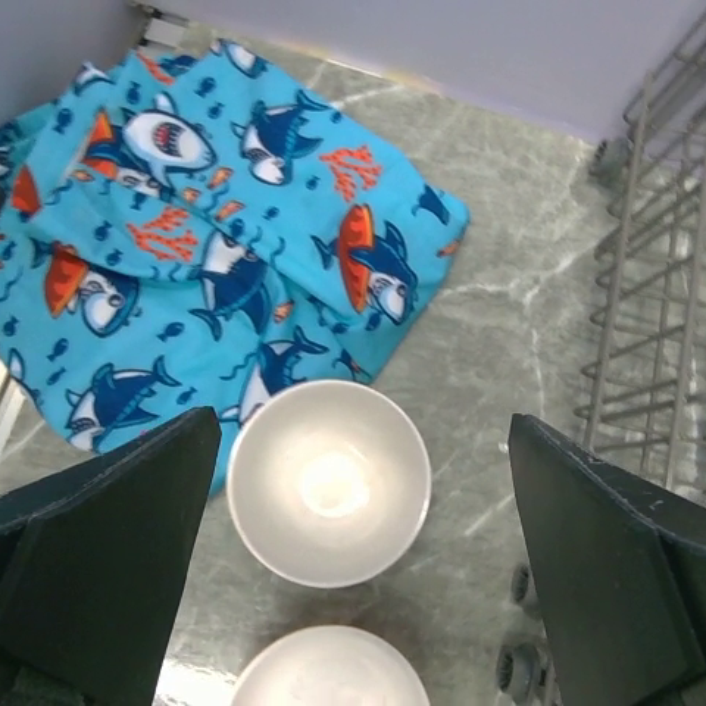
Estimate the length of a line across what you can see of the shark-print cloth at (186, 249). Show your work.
Physical size ≈ 29.1 cm
Edge pixels: (57, 431), (303, 86)
Size in pixels = √((303 − 57)² + (431 − 86)²) = 424 px
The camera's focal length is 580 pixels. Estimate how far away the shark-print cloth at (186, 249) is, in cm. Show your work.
Depth = focal length × physical size ÷ size in pixels = 580 × 29.1 ÷ 424 = 39.8 cm
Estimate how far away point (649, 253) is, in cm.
46.6
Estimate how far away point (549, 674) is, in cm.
35.8
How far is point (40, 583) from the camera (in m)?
0.074
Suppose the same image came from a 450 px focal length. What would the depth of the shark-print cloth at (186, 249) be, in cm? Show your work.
Depth = focal length × physical size ÷ size in pixels = 450 × 29.1 ÷ 424 = 30.9 cm
